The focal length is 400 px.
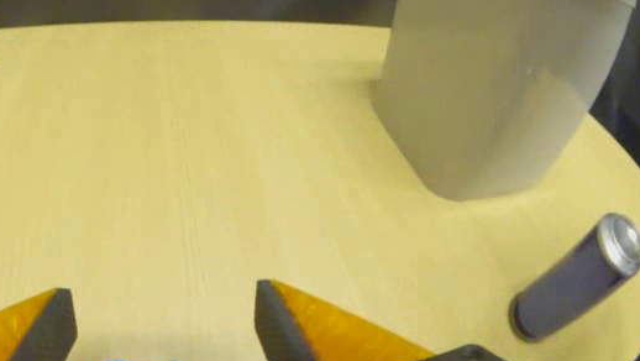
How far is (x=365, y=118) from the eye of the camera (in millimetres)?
435

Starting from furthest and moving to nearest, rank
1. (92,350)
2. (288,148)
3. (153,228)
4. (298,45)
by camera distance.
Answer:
(298,45)
(288,148)
(153,228)
(92,350)

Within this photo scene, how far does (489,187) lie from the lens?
366 mm

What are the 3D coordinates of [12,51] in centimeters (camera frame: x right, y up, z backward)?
(-40.1, 19.1, -38.4)

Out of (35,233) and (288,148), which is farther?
(288,148)

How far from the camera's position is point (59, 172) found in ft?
0.898

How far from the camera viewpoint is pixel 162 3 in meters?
0.499

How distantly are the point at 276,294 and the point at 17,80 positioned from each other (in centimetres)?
41.7

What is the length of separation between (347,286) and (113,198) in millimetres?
191

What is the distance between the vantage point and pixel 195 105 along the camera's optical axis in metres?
0.383

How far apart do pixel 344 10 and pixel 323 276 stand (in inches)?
20.05

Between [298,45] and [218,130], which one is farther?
[298,45]

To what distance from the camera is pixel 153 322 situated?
0.710 feet

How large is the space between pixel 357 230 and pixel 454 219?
0.101 m

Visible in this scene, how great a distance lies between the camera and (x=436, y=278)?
30.0 centimetres

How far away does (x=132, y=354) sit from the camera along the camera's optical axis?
197 mm

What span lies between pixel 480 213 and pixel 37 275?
1.222 feet

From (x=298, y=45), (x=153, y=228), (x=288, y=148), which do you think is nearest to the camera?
(x=153, y=228)

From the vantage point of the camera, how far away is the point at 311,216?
314mm

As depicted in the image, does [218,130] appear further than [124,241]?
Yes

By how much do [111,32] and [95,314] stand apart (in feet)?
1.504

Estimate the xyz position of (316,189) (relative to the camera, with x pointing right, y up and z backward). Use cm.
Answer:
(-0.2, -0.9, -33.7)

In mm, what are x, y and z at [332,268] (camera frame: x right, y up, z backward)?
(13, -71, -283)
